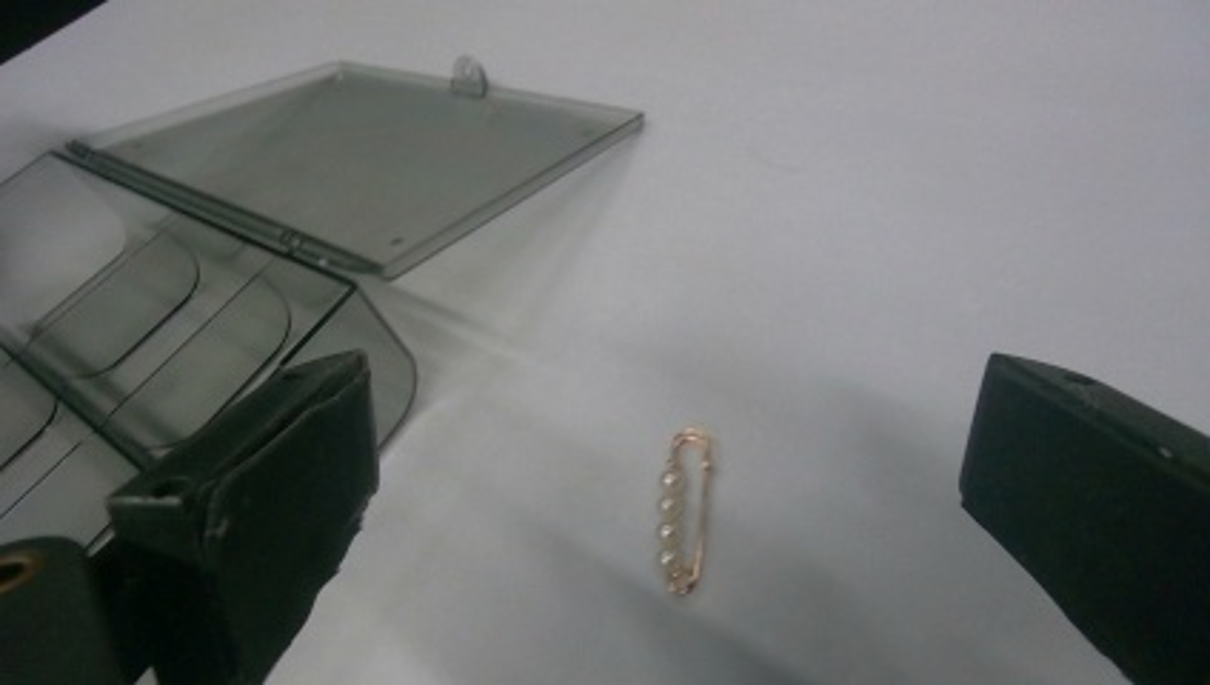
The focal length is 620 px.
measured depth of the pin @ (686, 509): 0.14 meters.
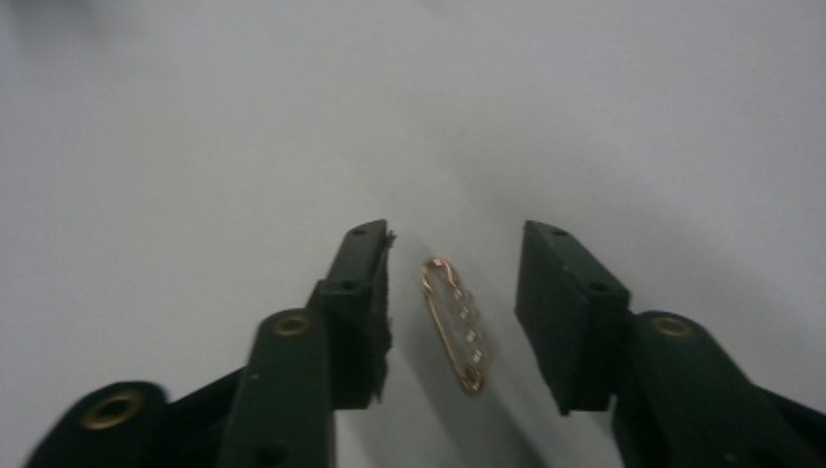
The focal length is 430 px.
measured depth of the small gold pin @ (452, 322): 0.12 meters.
